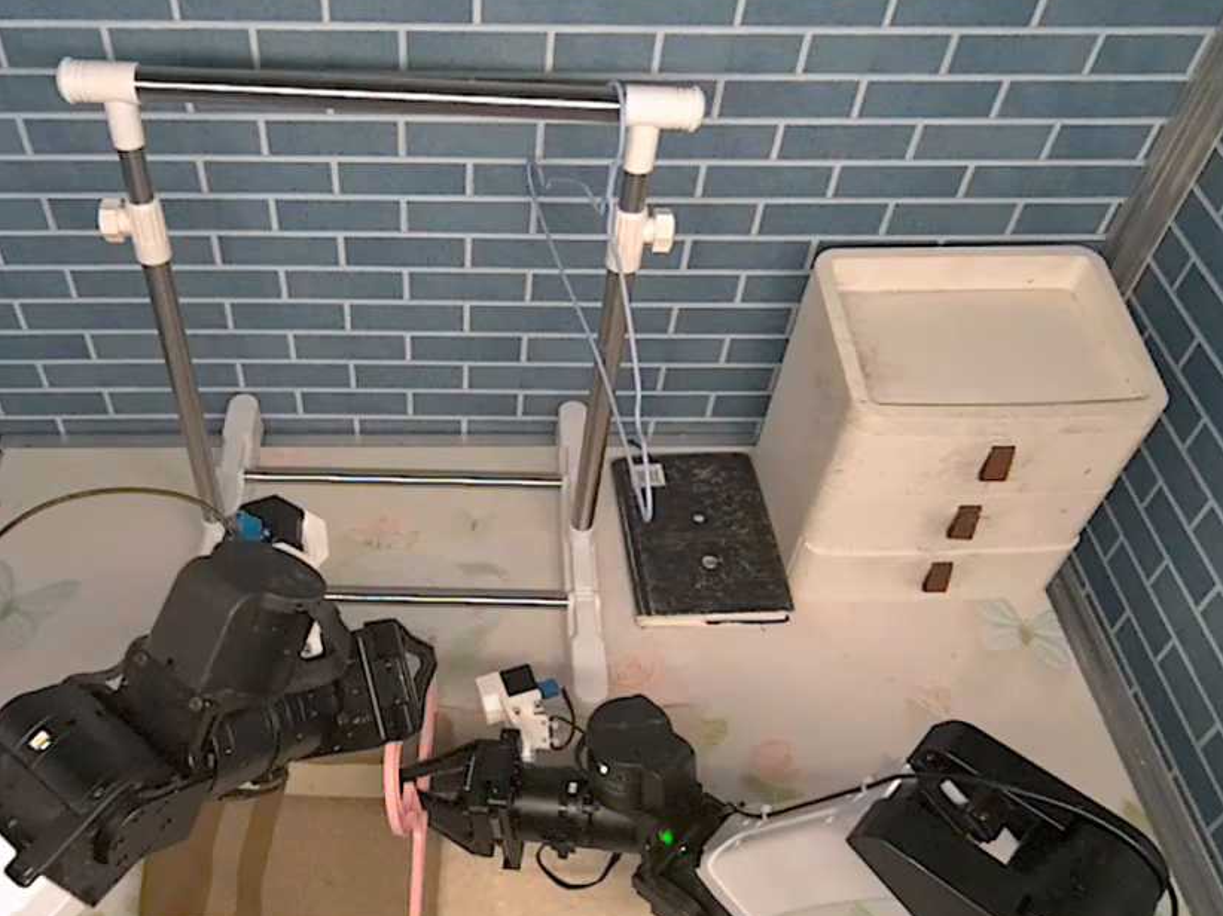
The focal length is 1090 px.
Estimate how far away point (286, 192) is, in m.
1.03
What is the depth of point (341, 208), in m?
1.04
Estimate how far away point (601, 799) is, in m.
0.74
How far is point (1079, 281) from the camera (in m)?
1.02
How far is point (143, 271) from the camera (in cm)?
86.2
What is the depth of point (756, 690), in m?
1.04
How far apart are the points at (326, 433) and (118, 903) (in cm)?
57.2
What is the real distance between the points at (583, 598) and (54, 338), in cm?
62.4
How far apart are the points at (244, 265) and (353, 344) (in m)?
0.14
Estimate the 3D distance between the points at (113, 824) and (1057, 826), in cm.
43.4
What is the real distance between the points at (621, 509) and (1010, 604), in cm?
39.8
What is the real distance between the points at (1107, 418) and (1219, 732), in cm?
29.8
